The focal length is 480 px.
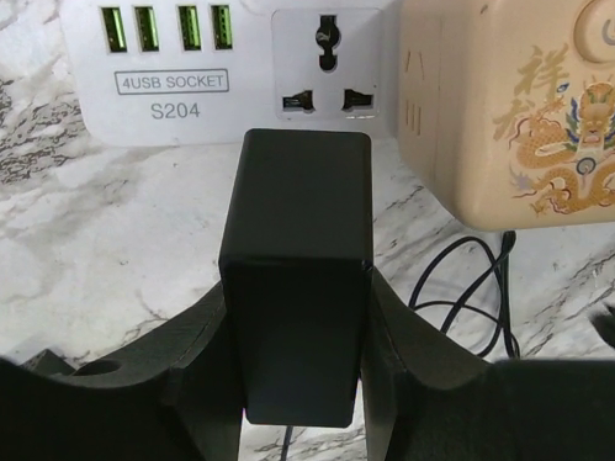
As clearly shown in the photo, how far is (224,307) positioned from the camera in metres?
0.11

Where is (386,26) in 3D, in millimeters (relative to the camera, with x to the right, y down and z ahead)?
(24, -63, 145)

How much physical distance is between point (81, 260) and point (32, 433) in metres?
0.19

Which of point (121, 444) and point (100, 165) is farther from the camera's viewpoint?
point (100, 165)

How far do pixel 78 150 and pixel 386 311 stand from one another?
5.73 inches

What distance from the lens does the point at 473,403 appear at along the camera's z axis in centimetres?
4.2

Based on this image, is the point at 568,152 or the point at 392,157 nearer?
the point at 568,152

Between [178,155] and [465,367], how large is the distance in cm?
15.1

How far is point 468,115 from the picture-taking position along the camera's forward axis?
0.10 metres

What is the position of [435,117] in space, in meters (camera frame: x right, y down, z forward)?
(0.031, -0.027, 0.115)

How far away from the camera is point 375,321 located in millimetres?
99

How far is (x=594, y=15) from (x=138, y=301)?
0.675 feet

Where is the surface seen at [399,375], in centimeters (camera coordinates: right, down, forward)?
(1.3, 2.0, 6.6)

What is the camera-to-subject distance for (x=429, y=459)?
0.06 meters

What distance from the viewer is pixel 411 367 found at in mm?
72

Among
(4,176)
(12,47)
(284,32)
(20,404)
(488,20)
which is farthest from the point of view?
(4,176)

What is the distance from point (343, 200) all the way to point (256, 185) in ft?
0.06

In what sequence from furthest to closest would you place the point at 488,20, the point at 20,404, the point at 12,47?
1. the point at 12,47
2. the point at 488,20
3. the point at 20,404

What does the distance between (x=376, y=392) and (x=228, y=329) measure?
0.118 ft

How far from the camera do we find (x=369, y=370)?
0.336 feet

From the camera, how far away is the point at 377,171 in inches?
7.93

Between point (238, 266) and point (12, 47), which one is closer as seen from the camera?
point (238, 266)

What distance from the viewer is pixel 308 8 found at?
0.462ft
